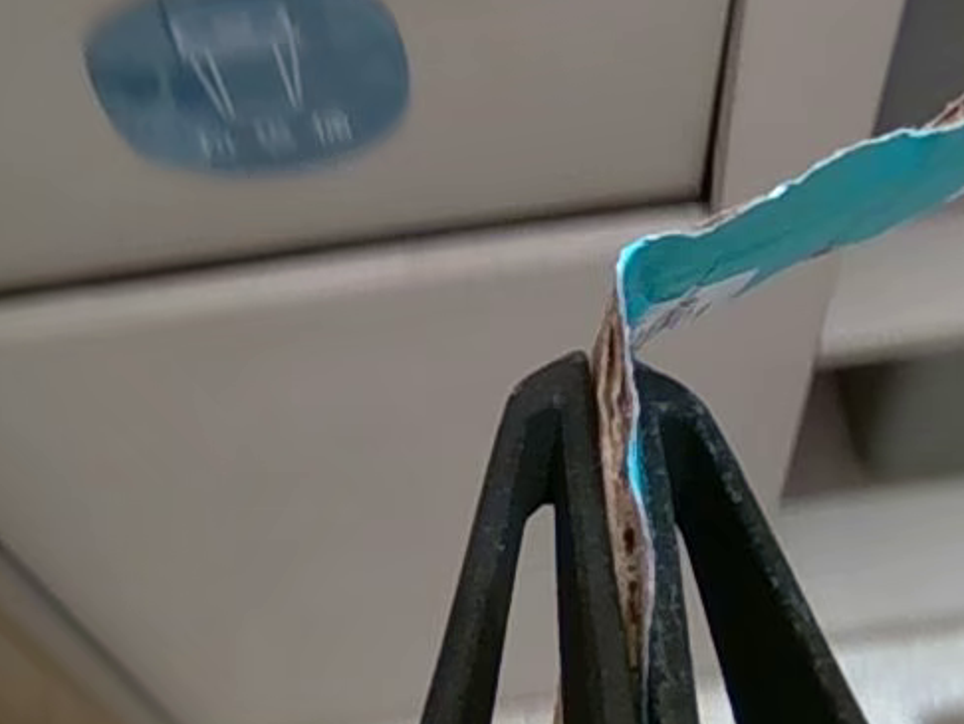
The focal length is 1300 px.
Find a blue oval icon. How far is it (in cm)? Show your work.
Pixel: (246, 70)
Edges: (93, 89), (405, 58)
Size in pixels = √((405 - 93)² + (89 - 58)²) = 314 px
True size ≈ 9.8 cm
Depth = focal length · true size / size in pixels = 1300 · 9.8 / 314 = 40.6 cm
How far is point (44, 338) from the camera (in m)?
0.501
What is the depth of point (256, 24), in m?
0.390
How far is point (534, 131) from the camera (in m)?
0.459
